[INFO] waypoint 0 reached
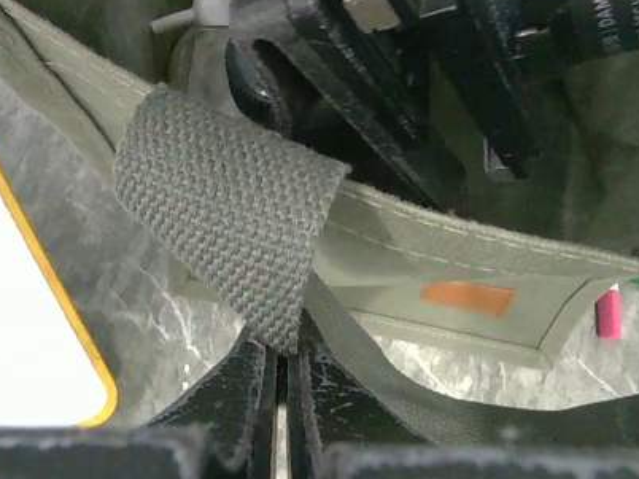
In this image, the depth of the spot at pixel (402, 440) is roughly 7.6 cm.
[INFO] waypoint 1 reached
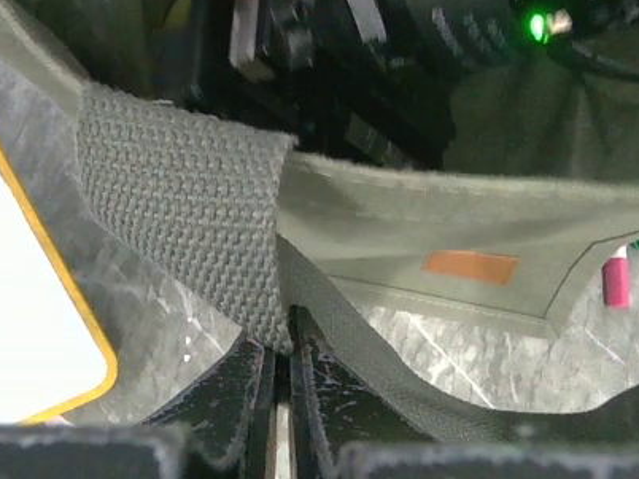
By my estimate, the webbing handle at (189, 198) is 10.9 cm from the camera.
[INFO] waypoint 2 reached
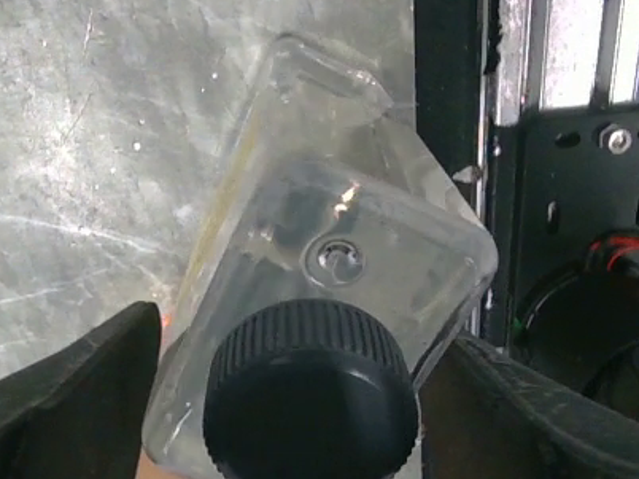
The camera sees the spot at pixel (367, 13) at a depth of 24.4 cm.
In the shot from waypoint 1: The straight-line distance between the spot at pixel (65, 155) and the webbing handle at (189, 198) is 34.5 cm.
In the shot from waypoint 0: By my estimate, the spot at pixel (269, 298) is 10.2 cm from the camera.
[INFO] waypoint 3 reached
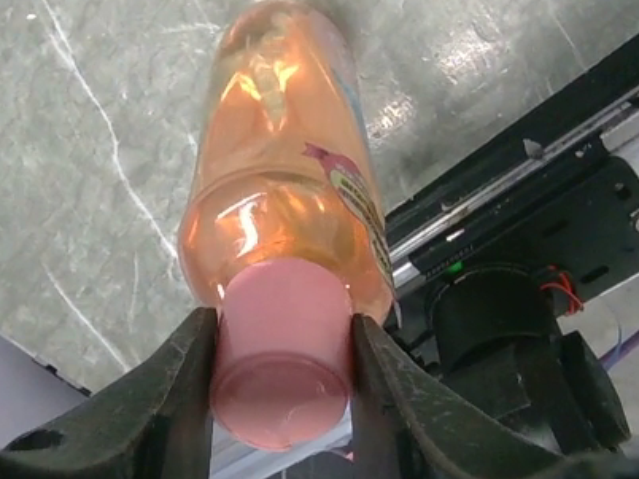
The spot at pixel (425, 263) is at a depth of 34.8 cm.
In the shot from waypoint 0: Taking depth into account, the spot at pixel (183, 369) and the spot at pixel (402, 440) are 33.4 cm apart.
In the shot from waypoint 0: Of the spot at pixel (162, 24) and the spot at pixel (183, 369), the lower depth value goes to the spot at pixel (162, 24).
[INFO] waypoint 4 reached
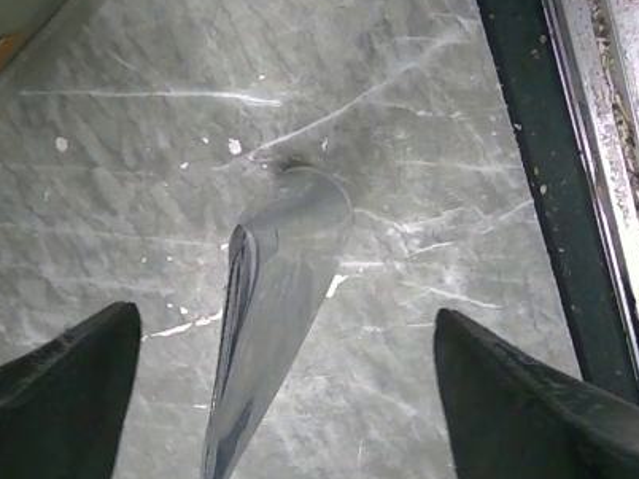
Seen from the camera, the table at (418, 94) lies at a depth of 30.7 cm.
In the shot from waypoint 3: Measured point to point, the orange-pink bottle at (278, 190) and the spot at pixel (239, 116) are 4.0 cm apart.
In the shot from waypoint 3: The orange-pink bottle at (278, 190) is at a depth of 15.4 cm.
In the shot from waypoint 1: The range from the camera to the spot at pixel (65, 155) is 41.6 cm.
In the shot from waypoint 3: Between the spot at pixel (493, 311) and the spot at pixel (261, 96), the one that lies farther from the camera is the spot at pixel (493, 311).
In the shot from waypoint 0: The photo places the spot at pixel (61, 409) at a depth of 35.1 cm.
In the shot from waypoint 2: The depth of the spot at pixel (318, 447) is 10.1 cm.
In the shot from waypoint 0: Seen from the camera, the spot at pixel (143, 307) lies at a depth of 40.0 cm.
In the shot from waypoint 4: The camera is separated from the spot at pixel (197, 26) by 30.7 cm.
